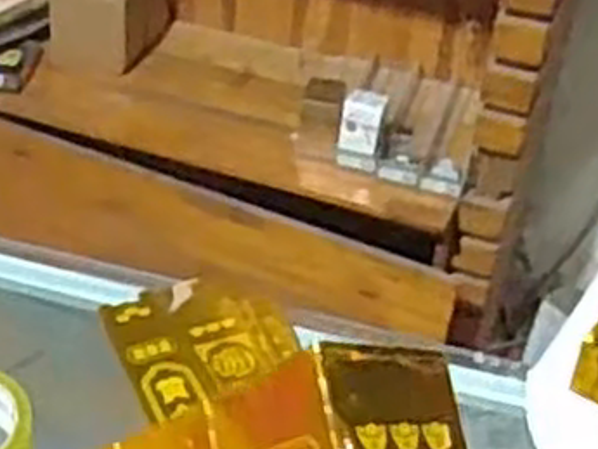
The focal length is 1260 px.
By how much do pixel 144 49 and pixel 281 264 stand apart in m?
0.412

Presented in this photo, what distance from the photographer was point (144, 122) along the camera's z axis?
1768 mm

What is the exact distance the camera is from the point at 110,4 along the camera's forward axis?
5.646 ft

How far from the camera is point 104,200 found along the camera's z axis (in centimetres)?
171.3

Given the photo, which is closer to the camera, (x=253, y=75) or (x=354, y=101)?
(x=354, y=101)

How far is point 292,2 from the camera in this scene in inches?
72.21

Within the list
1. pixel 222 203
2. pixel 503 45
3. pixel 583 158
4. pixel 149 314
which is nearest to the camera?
pixel 149 314

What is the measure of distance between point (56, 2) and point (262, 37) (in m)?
0.312

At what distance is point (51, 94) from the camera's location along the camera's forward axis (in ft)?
5.679

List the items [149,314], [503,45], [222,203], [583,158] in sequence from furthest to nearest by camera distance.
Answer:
[583,158]
[222,203]
[503,45]
[149,314]

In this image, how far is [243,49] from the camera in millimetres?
1831

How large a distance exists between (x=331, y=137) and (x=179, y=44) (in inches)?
13.00

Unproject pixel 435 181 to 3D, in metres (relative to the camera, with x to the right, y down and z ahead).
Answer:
(0.172, -0.054, 1.625)

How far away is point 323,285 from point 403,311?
107 mm

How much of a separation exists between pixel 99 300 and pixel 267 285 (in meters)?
0.865

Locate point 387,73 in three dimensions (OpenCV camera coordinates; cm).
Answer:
(12.3, -21.1, 180.3)

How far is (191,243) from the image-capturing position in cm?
168.9

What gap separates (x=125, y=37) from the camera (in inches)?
68.33

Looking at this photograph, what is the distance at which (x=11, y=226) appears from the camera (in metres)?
1.742

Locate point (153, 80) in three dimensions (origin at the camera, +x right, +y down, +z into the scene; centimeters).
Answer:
(-20.9, -20.6, 180.7)

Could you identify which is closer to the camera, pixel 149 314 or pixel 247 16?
pixel 149 314

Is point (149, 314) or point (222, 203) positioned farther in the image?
point (222, 203)

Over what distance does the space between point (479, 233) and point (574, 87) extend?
293mm
